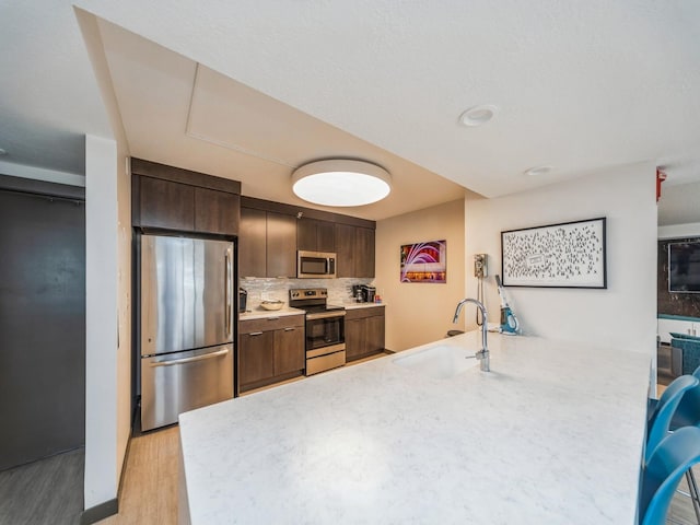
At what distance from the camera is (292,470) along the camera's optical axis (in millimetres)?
737

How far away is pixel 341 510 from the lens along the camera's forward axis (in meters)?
0.61

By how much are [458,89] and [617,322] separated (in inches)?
81.8

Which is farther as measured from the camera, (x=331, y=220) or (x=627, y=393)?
(x=331, y=220)

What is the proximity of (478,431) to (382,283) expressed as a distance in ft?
12.2

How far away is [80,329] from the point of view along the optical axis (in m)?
2.20

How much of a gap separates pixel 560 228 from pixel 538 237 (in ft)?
0.55

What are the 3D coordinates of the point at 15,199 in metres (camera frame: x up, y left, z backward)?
(0.45, 2.38, -1.99)

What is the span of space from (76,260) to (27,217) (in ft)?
1.32

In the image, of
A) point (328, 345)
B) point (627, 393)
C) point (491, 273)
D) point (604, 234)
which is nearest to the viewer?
point (627, 393)

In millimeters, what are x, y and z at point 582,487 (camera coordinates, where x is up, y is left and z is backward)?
(-558, -577, -694)

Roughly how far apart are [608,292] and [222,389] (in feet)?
11.2

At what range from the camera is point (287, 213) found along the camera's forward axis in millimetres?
3725

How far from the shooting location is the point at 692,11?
835mm

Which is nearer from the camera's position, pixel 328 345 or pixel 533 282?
pixel 533 282

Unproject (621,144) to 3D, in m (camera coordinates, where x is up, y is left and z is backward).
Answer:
(0.71, -1.64, -1.68)

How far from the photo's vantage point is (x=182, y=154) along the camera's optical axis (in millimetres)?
2258

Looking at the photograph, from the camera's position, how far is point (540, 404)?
3.80 feet

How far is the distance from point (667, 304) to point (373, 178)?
554 cm

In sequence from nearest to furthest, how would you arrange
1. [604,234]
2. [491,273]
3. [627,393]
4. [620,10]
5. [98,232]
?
[620,10], [627,393], [98,232], [604,234], [491,273]

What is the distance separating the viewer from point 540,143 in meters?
1.66

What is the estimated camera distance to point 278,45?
96cm

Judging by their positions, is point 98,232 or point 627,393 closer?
point 627,393
